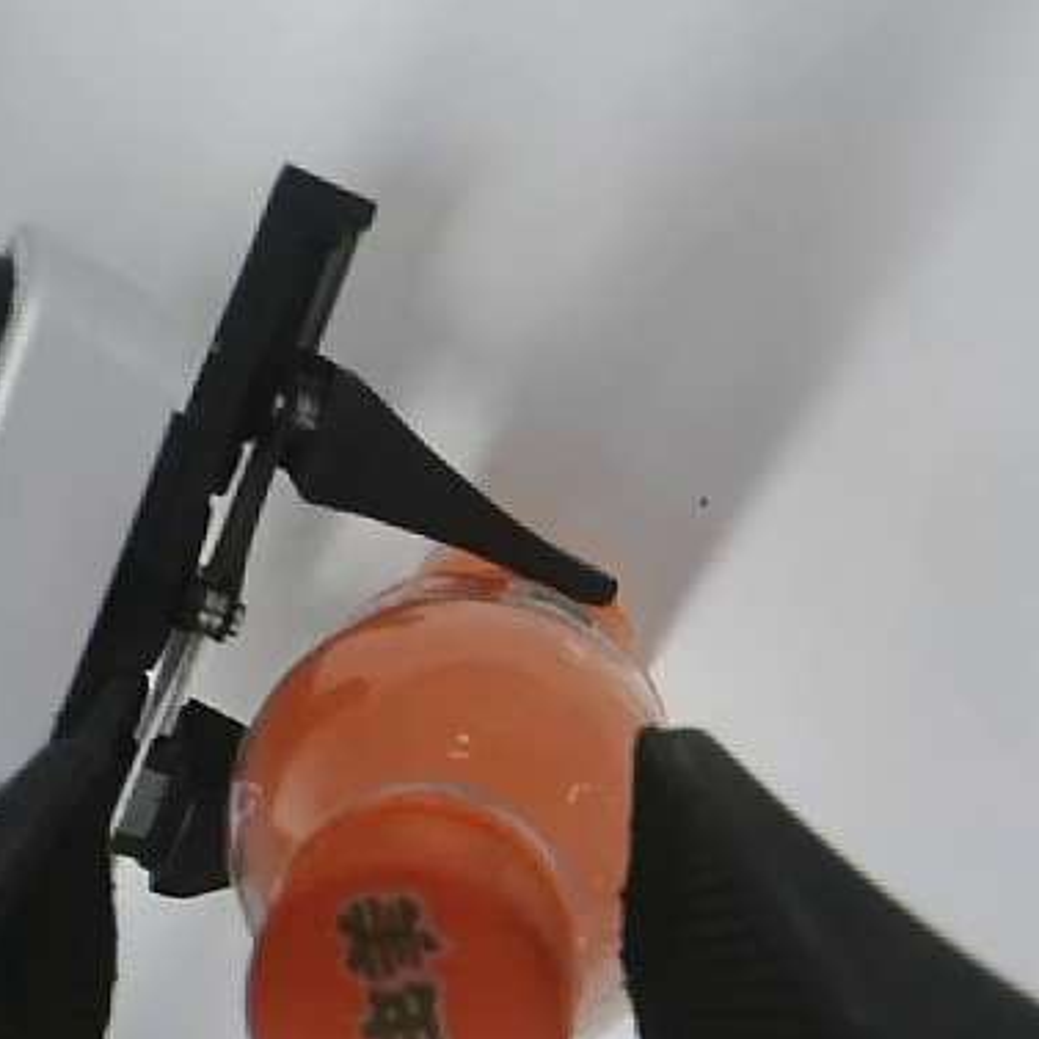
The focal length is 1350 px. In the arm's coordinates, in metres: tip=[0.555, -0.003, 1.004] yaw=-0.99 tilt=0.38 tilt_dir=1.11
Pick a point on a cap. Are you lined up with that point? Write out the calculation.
Cap: at (406, 1012)
Going straight down, the gripper lands at: (381, 824)
Error right in the picture ≈ 0.003 m
Error up in the picture ≈ -0.015 m
Picture right, in the arm's axes = (cos(yaw), sin(yaw)) = (cos(-0.99), sin(-0.99)) = (0.549, -0.836)
Picture up, in the arm's axes = (-sin(yaw), cos(yaw)) = (0.836, 0.549)
Move = error right × picture right + error up × picture up = 0.003 × (0.549, -0.836) + (-0.015) × (0.836, 0.549) = (-0.011, -0.011) m
Goal = tip + move = (0.555, -0.003) + (-0.011, -0.011) = (0.544, -0.014) m
Distance to move = √((-0.011)² + (-0.011)²) = 0.016 m
Lined up (within 0.02 m)? 0.016 < 0.02, so yes
